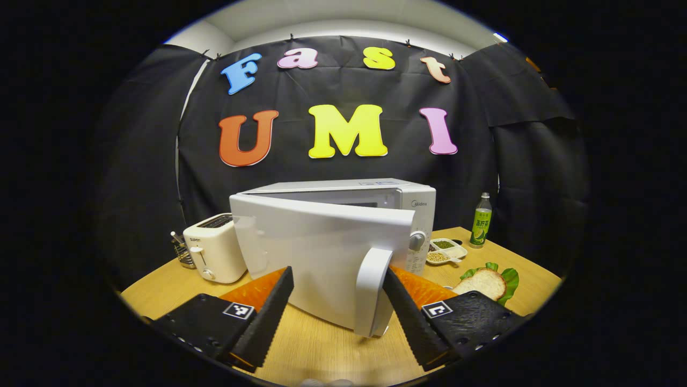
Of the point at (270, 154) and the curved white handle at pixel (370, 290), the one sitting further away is the point at (270, 154).
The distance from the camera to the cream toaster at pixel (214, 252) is 28.2 cm.
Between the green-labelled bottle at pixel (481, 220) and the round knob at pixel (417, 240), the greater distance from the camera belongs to the green-labelled bottle.
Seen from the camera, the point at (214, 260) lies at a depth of 28.1 cm.
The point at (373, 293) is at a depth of 11.5 cm.
